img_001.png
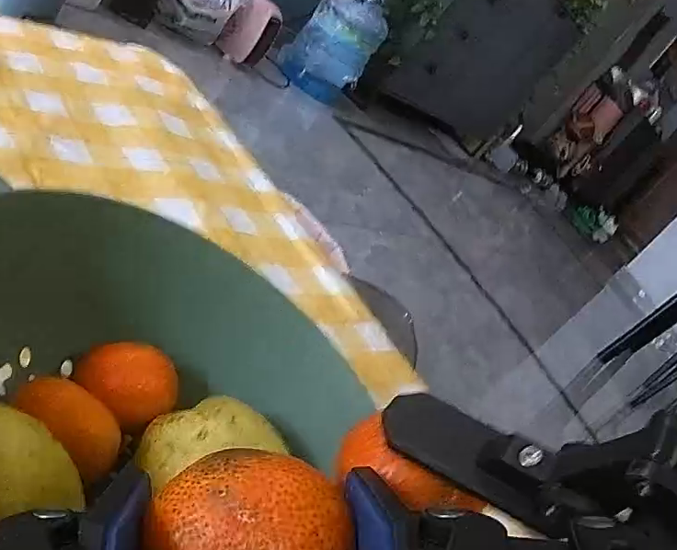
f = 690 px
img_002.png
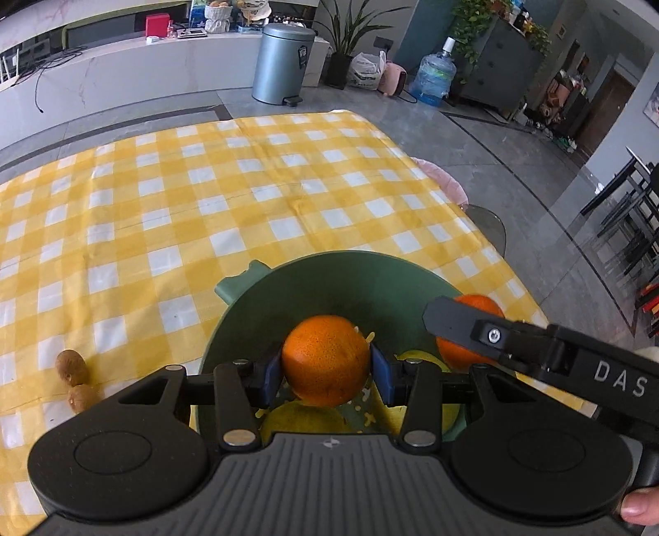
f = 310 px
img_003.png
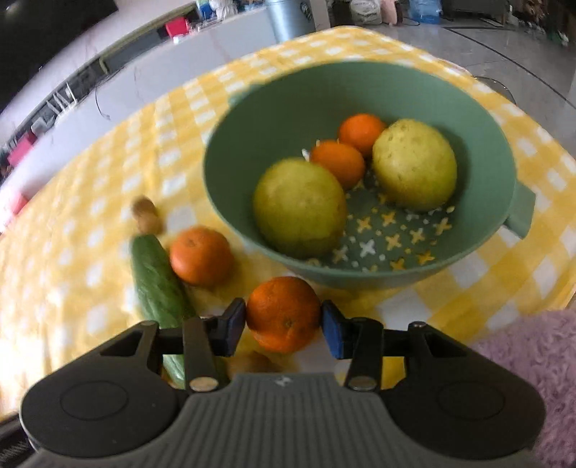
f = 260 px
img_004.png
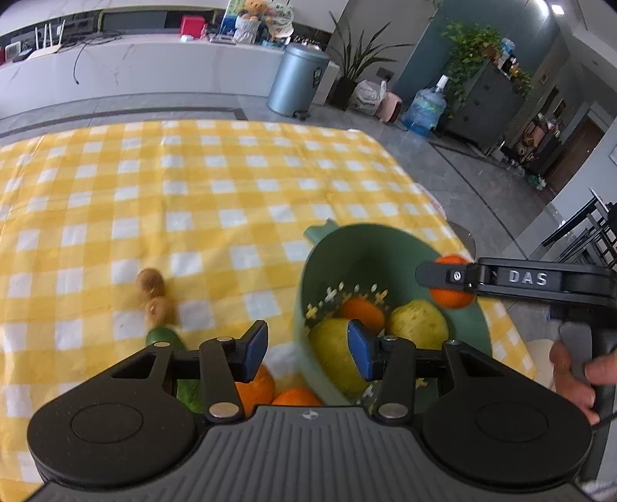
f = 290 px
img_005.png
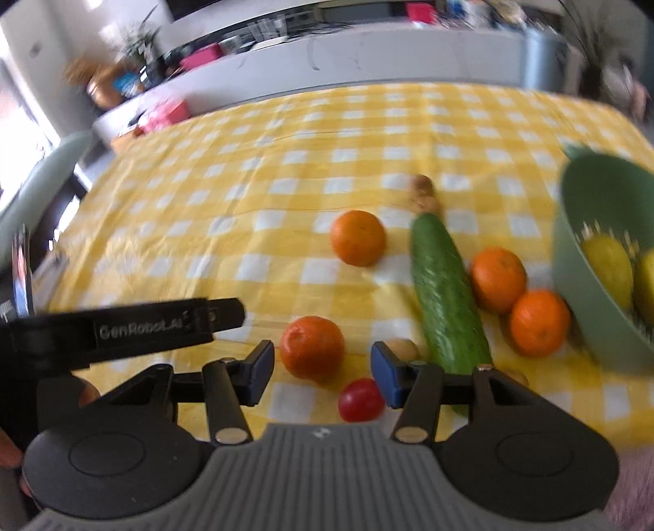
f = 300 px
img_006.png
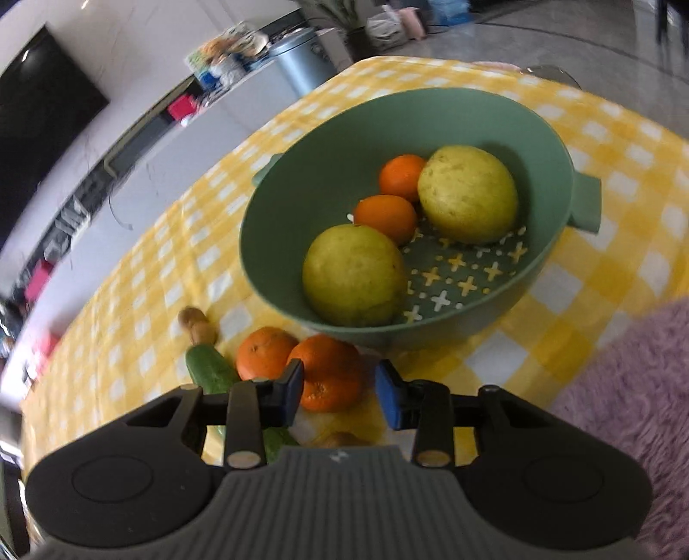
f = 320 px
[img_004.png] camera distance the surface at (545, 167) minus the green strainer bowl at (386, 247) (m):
3.0
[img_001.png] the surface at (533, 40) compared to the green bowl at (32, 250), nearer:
green bowl at (32, 250)
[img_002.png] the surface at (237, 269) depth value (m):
0.3
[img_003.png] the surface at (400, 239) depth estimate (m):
0.2
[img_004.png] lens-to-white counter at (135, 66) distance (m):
1.0
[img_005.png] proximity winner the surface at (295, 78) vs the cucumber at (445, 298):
cucumber at (445, 298)
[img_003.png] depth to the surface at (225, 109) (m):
0.3
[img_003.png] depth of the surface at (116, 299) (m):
0.2
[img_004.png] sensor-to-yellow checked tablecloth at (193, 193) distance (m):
0.3
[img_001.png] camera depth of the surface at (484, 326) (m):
2.0
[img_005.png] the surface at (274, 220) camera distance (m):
0.3
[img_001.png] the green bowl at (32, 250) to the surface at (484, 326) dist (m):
1.9
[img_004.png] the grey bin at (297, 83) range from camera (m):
1.3
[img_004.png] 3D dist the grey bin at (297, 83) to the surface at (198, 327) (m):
1.5
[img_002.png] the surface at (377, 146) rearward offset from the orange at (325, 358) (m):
0.3
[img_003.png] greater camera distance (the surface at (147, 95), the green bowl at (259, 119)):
surface at (147, 95)
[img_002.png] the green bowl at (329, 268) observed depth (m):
0.2
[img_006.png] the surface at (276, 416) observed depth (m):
0.1
